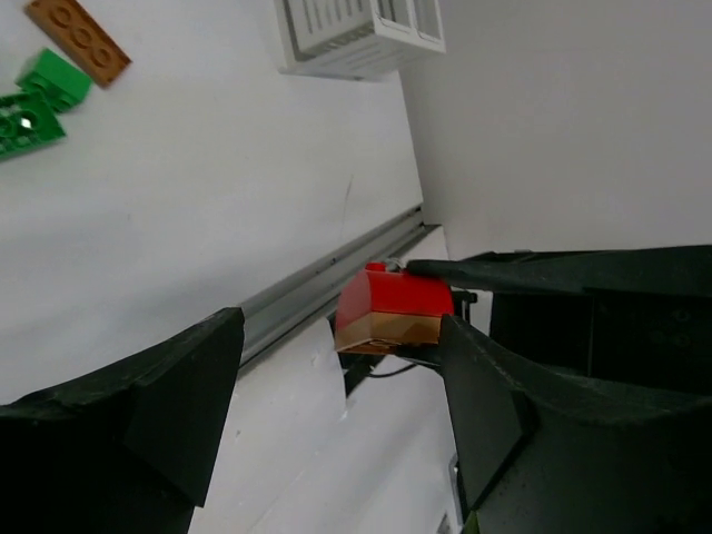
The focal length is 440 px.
If you were moving the green brick at pixel <50, 75> instead, would you move it right or left, as the camera sees it, to put it dead centre? Answer: right
To get the green brick at pixel <50, 75> out of the picture by the longest sideways route, do I slide it left or right? Answer: right
Fill the blank with left or right so the sentence is incorrect for the camera view: 'The gripper is not to the ___ of the orange-brown lego at pixel <65, 21>.' Answer: right
